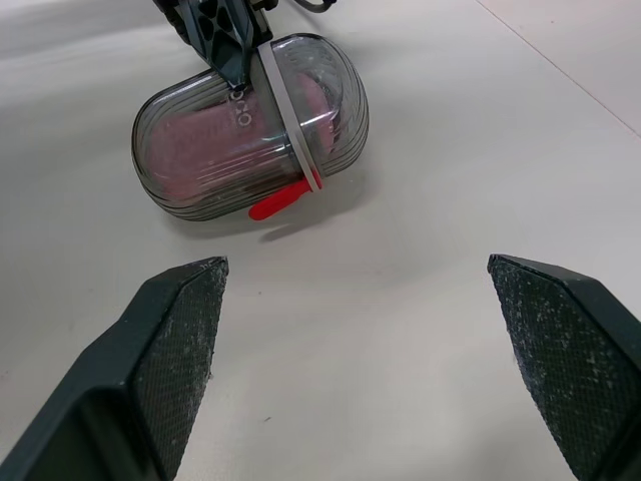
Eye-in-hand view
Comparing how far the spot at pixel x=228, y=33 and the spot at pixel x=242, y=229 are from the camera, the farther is the spot at pixel x=242, y=229.
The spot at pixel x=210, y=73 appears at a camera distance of 182mm.
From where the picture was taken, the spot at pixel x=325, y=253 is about 191mm away.
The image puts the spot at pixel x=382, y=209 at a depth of 204mm.
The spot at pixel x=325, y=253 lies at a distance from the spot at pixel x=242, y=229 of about 45mm.
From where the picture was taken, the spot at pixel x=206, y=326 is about 86mm away.
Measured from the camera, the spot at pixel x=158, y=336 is 62mm away.
